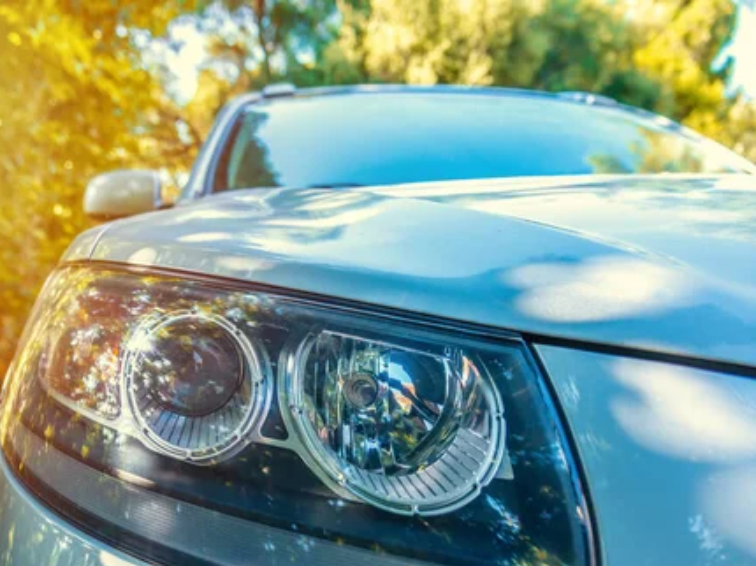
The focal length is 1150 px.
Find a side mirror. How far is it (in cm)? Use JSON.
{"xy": [122, 194], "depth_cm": 291.5}
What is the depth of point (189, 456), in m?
1.619
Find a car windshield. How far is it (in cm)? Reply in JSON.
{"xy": [450, 139], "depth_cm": 286.3}
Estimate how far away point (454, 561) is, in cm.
152.0
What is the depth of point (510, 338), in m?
1.533
